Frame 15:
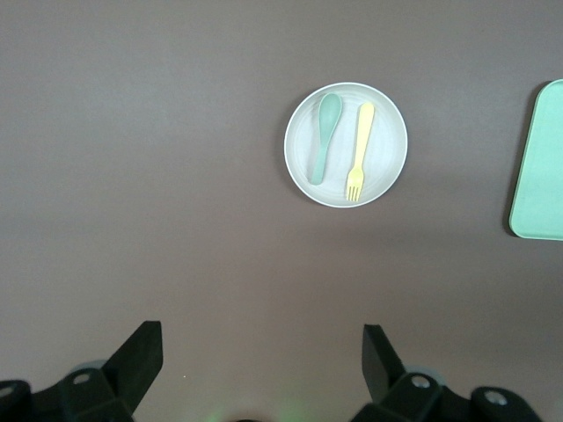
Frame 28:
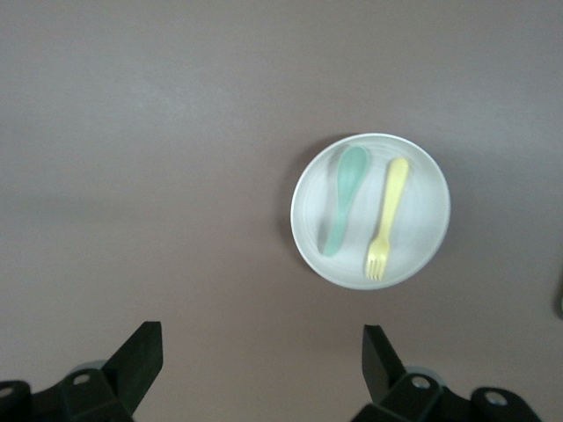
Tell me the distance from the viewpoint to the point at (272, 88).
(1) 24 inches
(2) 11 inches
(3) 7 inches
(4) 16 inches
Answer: 4
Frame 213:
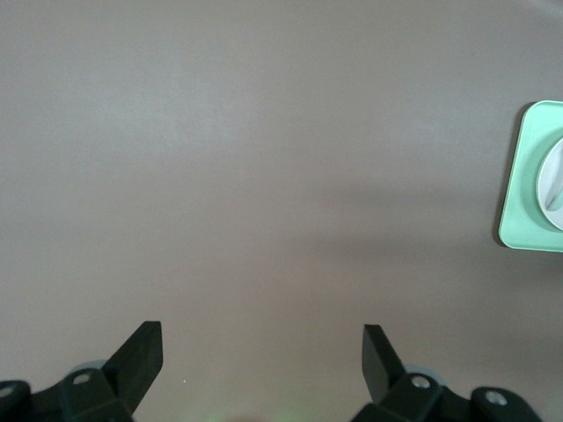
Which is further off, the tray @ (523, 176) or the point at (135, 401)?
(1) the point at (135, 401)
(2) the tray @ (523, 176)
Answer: 2
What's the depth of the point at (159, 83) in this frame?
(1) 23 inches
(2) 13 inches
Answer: 1
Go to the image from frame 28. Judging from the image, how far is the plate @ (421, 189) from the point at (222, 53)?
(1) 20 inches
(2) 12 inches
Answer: 2
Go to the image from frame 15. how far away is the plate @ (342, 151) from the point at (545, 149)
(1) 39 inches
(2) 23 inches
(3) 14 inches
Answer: 3
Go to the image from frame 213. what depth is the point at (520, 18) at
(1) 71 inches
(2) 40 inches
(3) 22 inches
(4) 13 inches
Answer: 3
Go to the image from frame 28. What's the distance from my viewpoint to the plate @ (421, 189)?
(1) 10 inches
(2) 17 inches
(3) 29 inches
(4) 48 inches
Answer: 2
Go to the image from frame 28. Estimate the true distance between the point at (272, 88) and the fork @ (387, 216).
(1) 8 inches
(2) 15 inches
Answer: 1
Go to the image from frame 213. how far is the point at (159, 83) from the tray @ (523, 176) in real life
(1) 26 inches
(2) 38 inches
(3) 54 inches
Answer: 1
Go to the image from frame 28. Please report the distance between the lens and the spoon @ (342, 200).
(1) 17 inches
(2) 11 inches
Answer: 1
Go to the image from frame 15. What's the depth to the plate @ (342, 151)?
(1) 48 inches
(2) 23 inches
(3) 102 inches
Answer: 2
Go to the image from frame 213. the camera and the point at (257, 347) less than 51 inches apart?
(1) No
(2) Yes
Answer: 2
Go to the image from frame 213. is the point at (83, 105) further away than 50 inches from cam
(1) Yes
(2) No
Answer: 2
